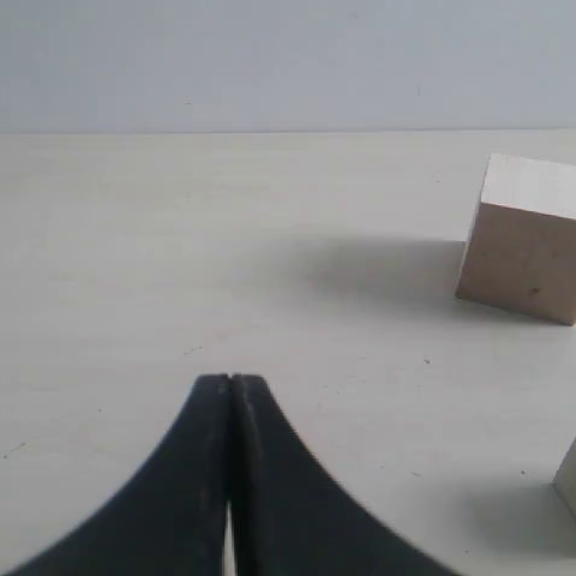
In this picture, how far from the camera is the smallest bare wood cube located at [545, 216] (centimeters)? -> About 37.0 centimeters.
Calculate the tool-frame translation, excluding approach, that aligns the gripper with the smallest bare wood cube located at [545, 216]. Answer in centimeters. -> Right: 19.4 centimeters, then down: 3.2 centimeters.
